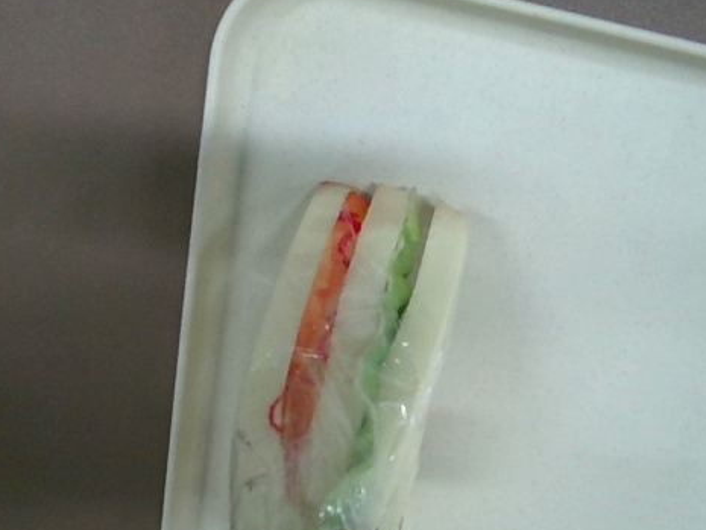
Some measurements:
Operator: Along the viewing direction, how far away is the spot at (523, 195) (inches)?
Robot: 7.7 in
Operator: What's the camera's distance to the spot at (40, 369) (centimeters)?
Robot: 22.9 cm
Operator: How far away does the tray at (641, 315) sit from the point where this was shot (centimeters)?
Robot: 20.1 cm
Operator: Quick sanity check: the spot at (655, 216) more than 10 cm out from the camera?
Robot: yes
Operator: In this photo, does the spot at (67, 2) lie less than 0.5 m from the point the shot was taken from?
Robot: yes
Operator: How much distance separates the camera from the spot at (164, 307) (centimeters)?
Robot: 21.9 cm
